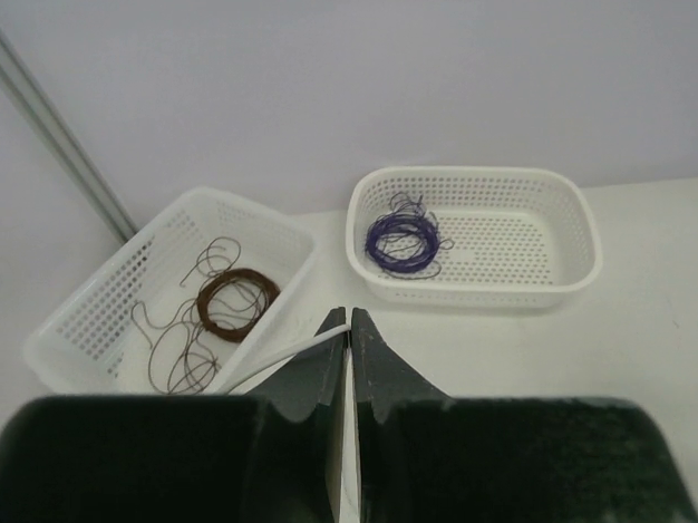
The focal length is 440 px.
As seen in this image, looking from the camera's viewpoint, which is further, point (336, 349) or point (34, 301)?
point (34, 301)

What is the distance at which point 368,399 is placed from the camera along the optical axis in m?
0.074

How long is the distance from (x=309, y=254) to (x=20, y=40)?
17.44 inches

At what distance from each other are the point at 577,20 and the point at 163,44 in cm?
52.8

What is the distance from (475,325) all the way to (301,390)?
23.31 inches

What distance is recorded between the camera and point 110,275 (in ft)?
2.058

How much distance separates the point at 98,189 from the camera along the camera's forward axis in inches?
27.91

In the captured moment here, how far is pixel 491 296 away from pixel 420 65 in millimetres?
328

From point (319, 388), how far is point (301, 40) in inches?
22.41

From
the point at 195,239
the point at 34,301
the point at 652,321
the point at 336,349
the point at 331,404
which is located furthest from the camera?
the point at 195,239

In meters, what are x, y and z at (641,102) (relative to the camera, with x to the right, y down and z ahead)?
(0.446, -0.243, 0.657)

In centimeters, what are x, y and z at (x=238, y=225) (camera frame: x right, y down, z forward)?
(-18.0, -5.8, 71.3)

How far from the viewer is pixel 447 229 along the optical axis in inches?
29.35

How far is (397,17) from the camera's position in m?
0.543

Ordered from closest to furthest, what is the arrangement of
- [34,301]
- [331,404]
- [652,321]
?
[331,404] → [34,301] → [652,321]

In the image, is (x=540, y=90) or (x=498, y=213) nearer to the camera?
(x=540, y=90)

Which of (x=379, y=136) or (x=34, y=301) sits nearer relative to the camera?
(x=34, y=301)

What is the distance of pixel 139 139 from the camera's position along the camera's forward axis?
66.0 centimetres

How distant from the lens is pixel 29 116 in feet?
1.926

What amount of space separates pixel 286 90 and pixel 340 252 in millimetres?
265

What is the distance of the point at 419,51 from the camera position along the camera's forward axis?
57.9 cm

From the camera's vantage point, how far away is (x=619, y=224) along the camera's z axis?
732mm

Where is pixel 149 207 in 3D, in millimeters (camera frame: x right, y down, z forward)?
(-350, -94, 772)
